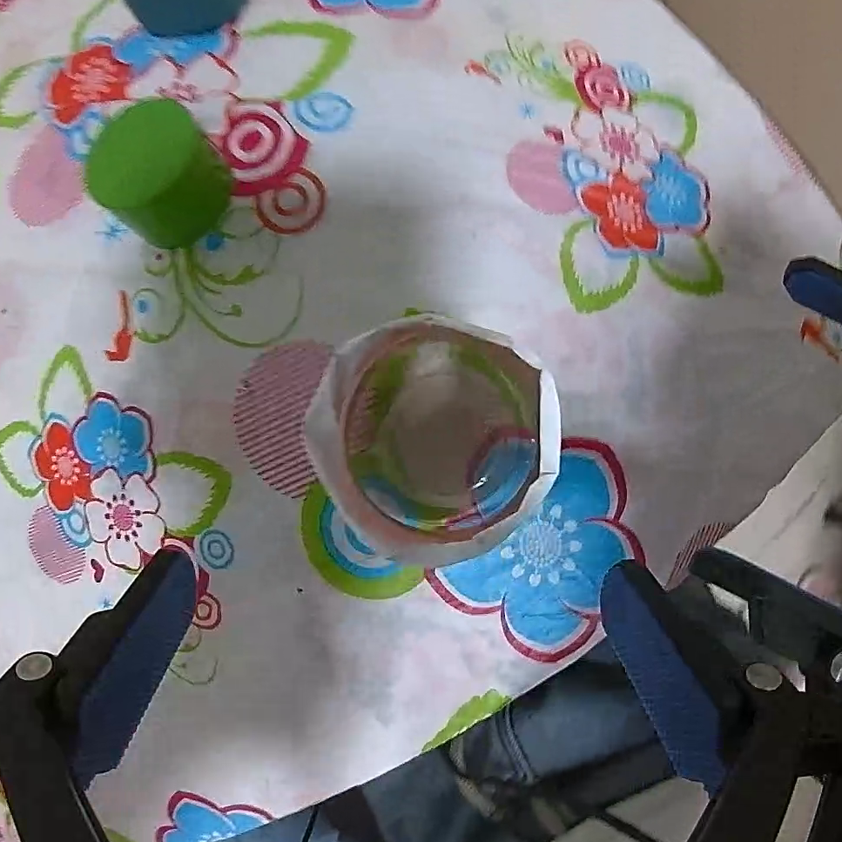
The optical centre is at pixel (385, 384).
**Question:** I need the 3D location of the cup in the camera's coordinate frame (x forward, y left, z up). What is it in cm?
**Answer:** 13.4, -1.1, -1.0

